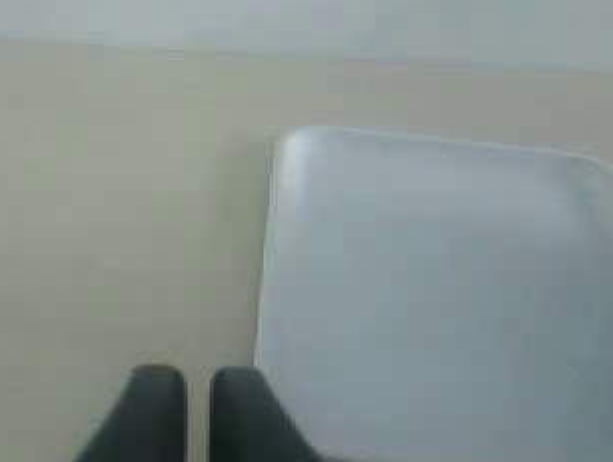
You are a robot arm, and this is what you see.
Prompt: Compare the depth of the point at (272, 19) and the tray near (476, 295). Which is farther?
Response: The point at (272, 19)

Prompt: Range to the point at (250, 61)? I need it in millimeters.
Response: 663 mm

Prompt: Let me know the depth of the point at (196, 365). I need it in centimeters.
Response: 40.1 cm

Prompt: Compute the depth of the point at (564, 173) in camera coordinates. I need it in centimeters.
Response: 57.7 cm

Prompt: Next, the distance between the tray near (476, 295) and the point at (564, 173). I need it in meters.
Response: 0.143 m

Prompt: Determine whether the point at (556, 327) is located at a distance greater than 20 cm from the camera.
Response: Yes

